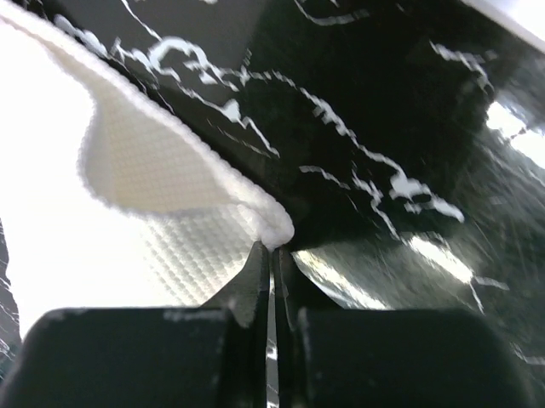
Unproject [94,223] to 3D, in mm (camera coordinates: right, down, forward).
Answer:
(-95, 8, 173)

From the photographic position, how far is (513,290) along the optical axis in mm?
118

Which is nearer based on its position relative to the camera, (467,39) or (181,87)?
(467,39)

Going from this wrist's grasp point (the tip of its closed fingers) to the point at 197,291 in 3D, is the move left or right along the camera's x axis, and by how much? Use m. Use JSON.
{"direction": "left", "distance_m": 0.036}

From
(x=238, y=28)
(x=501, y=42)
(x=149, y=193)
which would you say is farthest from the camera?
(x=149, y=193)

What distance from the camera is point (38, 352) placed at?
3.2 cm

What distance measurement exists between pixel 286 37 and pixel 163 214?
92 millimetres

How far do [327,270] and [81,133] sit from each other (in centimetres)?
12.9

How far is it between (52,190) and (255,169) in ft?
0.415

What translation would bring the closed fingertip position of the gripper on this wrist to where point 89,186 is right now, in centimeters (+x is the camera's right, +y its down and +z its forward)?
(-9.0, -3.0, 1.3)

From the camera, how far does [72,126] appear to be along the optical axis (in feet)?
0.511

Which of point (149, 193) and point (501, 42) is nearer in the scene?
point (501, 42)

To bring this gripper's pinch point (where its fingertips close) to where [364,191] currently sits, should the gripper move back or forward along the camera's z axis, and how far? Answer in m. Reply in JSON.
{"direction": "back", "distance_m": 0.026}

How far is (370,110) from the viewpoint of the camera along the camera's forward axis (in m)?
0.108

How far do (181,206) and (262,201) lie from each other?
40mm

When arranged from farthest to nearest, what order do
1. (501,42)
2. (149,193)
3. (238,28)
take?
1. (149,193)
2. (238,28)
3. (501,42)

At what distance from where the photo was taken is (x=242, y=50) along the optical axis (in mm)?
116

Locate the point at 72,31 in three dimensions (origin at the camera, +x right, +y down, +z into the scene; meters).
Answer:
(-0.088, -0.076, 0.142)

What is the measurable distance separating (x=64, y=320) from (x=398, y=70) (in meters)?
0.102

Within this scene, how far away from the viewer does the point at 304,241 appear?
0.146 meters

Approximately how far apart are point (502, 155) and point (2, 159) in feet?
0.827

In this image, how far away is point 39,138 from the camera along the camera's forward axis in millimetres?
173

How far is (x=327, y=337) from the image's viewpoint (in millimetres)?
33

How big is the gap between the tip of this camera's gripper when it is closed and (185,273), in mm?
44

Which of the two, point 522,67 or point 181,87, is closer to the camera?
point 522,67

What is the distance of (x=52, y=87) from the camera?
15.0cm

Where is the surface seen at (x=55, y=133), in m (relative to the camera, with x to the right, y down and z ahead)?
(-0.110, -0.037, 0.165)
